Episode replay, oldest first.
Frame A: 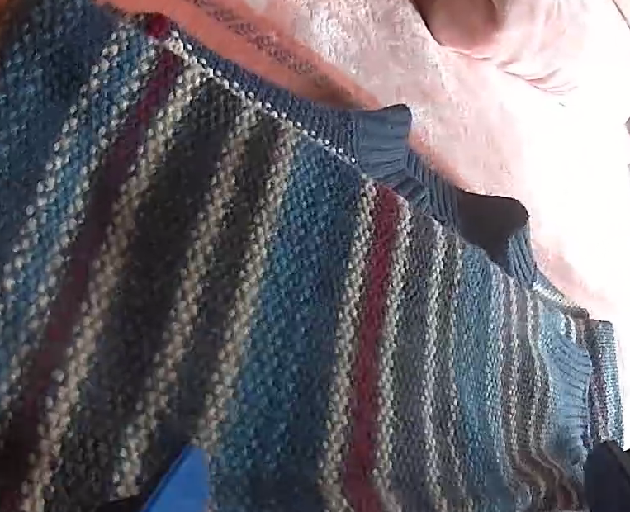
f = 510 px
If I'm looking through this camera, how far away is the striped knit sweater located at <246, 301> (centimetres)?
The depth is 16.0 cm.
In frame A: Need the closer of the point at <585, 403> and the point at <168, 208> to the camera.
It looks like the point at <168, 208> is nearer.
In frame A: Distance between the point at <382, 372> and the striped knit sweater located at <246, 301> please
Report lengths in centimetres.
Somewhere around 6.3 cm.
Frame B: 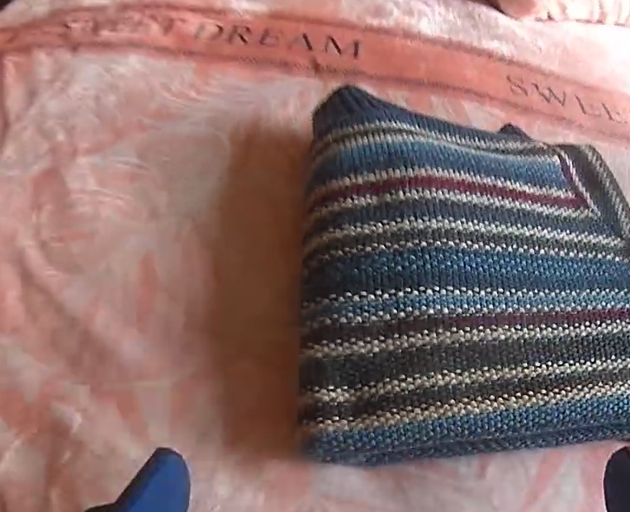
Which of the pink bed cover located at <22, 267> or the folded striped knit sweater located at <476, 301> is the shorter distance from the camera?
Going with the folded striped knit sweater.
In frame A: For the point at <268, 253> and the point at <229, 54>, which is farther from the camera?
The farther one is the point at <229, 54>.
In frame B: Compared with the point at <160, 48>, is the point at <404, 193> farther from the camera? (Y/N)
N
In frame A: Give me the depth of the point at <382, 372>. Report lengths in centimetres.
It's 18.9 cm away.
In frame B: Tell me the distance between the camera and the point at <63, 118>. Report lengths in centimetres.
About 48.4 cm.
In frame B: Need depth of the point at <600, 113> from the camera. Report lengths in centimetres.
Somewhere near 54.4 cm.
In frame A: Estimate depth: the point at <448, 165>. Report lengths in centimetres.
Estimated at 34.4 cm.
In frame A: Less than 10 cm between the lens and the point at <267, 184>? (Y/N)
N
